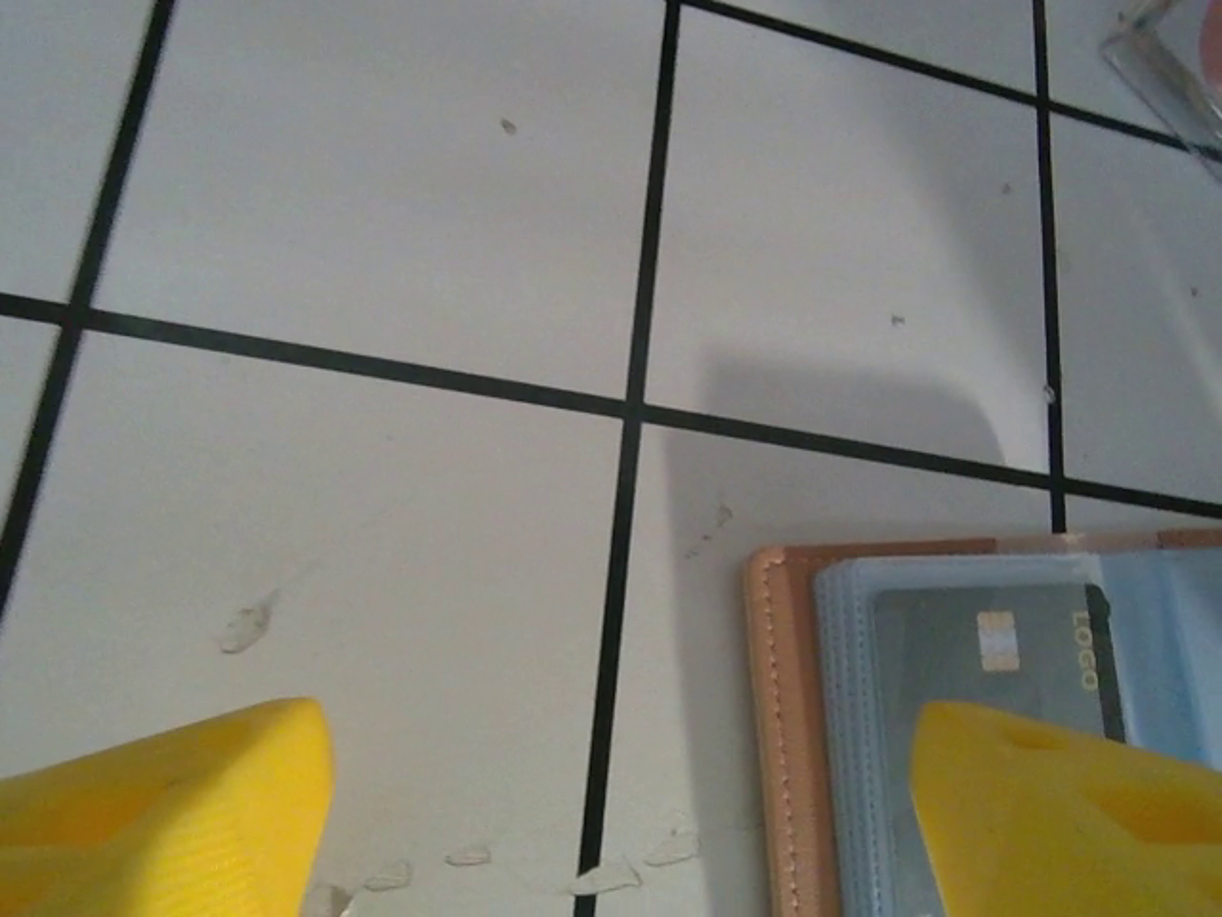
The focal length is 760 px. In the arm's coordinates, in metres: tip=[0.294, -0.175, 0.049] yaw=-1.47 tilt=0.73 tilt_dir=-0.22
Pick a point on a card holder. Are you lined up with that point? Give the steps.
Card holder: at (793, 747)
Where the gripper would land if lowered straight down: (552, 708)
Gap right in the image ≈ 0.045 m
Gap up in the image ≈ -0.009 m
Image right, in the arm's axes = (cos(yaw), sin(yaw)) = (cos(-1.47), sin(-1.47)) = (0.101, -0.995)
Image up, in the arm's axes = (-sin(yaw), cos(yaw)) = (0.995, 0.101)
Move = gap right × image right + gap up × image up = 0.045 × (0.101, -0.995) + (-0.009) × (0.995, 0.101) = (-0.004, -0.046) m
Goal = tip + move = (0.294, -0.175) + (-0.004, -0.046) = (0.290, -0.221) m
Distance to move = √((-0.004)² + (-0.046)²) = 0.046 m
Lined up (within 0.02 m)? 0.046 ≥ 0.02, so no
